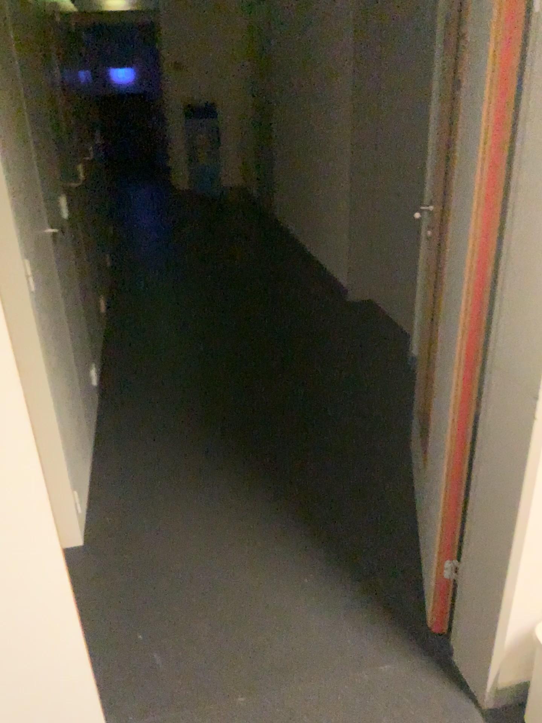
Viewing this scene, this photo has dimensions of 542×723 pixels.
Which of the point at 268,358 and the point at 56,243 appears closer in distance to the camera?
the point at 56,243

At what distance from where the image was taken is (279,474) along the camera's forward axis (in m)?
2.40

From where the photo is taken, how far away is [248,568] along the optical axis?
1.95 metres

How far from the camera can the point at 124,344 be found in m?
3.60

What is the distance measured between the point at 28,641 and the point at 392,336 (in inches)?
104

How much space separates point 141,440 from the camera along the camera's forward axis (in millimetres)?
2656

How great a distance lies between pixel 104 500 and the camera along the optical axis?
89.8 inches

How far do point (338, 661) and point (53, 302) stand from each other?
4.90 feet

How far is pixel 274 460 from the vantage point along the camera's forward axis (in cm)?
249

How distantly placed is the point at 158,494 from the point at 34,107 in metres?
1.54

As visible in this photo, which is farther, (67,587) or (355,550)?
(355,550)

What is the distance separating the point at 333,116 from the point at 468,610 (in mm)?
3370

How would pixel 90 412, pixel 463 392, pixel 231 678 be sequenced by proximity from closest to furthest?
pixel 463 392, pixel 231 678, pixel 90 412

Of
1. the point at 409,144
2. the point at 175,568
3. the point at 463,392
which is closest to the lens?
the point at 463,392

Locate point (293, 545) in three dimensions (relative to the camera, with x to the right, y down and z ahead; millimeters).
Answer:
(80, 646, 2041)

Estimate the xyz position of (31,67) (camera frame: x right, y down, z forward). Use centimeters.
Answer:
(-92, -110, 233)

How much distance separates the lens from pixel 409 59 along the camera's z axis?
121 inches

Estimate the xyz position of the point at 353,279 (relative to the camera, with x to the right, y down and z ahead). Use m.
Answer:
(0.58, -0.52, 4.24)

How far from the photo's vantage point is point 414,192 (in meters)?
3.19

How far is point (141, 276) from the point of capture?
4.71 metres

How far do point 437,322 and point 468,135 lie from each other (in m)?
0.45

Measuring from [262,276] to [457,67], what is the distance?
3.34 metres

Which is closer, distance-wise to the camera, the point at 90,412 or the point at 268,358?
the point at 90,412
